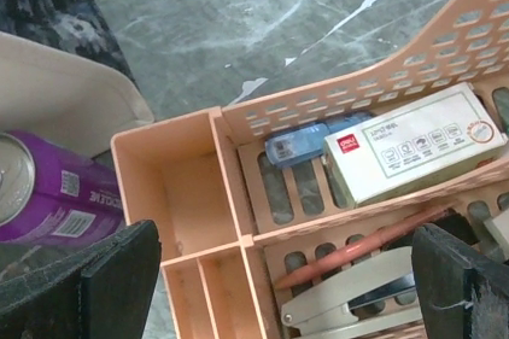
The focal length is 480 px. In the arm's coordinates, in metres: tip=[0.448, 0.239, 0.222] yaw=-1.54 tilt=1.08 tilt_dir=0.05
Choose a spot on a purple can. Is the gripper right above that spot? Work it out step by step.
Purple can: at (13, 188)
Spot straight below the gripper: (308, 252)
Offset right in the image ≈ -0.157 m
Offset up in the image ≈ 0.029 m
Image right, in the arm's axes = (cos(yaw), sin(yaw)) = (cos(-1.54), sin(-1.54)) = (0.031, -1.000)
Image up, in the arm's axes = (-sin(yaw), cos(yaw)) = (1.000, 0.031)
Move = offset right × image right + offset up × image up = -0.157 × (0.031, -1.000) + 0.029 × (1.000, 0.031) = (0.024, 0.158) m
Target = tip + move = (0.448, 0.239) + (0.024, 0.158) = (0.472, 0.397) m
Distance to move = √(0.024² + 0.158²) = 0.160 m
Lined up (within 0.02 m)? 0.160 ≥ 0.02, so no
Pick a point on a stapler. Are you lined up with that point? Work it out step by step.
Stapler: at (322, 313)
Spot straight below the gripper: (308, 252)
Offset right in the image ≈ 0.010 m
Offset up in the image ≈ -0.041 m
Image right, in the arm's axes = (cos(yaw), sin(yaw)) = (cos(-1.54), sin(-1.54)) = (0.031, -1.000)
Image up, in the arm's axes = (-sin(yaw), cos(yaw)) = (1.000, 0.031)
Move = offset right × image right + offset up × image up = 0.010 × (0.031, -1.000) + (-0.041) × (1.000, 0.031) = (-0.041, -0.011) m
Target = tip + move = (0.448, 0.239) + (-0.041, -0.011) = (0.407, 0.228) m
Distance to move = √((-0.041)² + (-0.011)²) = 0.042 m
Lined up (within 0.02 m)? 0.042 ≥ 0.02, so no
